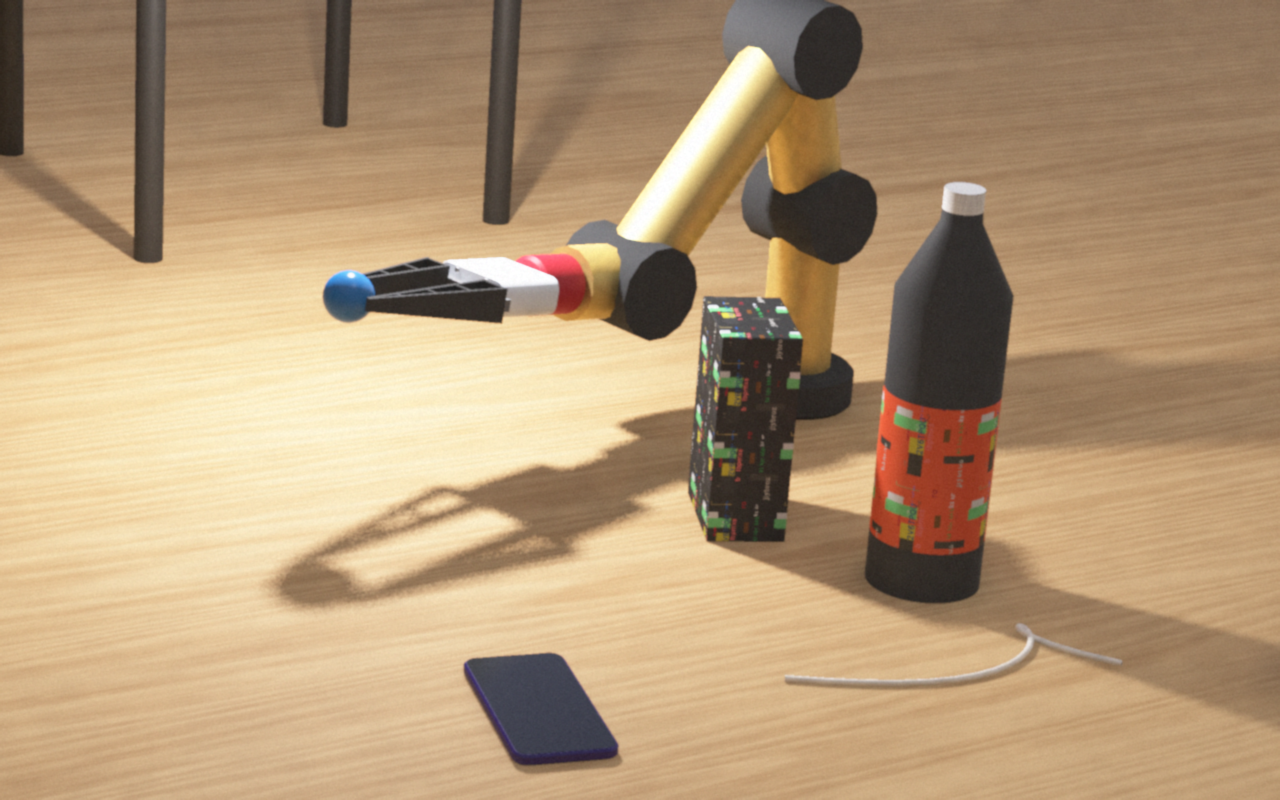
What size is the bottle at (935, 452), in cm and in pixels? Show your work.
Real span ≈ 31.8 cm
Edge pixels: (919, 602), (966, 183)
Apparent span = √((966 − 919)² + (602 − 183)²) = 422 px
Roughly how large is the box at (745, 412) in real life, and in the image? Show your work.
Real span ≈ 19.1 cm
Edge pixels: (735, 541), (754, 297)
Apparent span = √((754 − 735)² + (541 − 297)²) = 245 px
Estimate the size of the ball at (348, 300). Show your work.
Real span ≈ 3.8 cm
Edge pixels: (348, 271), (348, 322)
Apparent span = 322 − 271 = 51 px
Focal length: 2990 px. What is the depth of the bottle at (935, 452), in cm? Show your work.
Depth = focal length × real span ÷ apparent span = 2990 × 31.8 ÷ 422 = 225.3 cm
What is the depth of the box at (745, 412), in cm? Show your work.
Depth = focal length × real span ÷ apparent span = 2990 × 19.1 ÷ 245 = 233.1 cm
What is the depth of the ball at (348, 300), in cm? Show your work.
Depth = focal length × real span ÷ apparent span = 2990 × 3.8 ÷ 51 = 222.8 cm
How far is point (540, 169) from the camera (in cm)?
325.2
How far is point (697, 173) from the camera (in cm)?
245.3
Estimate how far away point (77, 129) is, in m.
3.27
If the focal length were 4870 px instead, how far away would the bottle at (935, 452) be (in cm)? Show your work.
Depth = focal length × real span ÷ apparent span = 4870 × 31.8 ÷ 422 = 367.0 cm
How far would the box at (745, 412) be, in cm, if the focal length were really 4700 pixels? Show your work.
Depth = focal length × real span ÷ apparent span = 4700 × 19.1 ÷ 245 = 366.4 cm
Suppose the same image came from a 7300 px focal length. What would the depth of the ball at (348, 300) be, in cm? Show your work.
Depth = focal length × real span ÷ apparent span = 7300 × 3.8 ÷ 51 = 543.9 cm
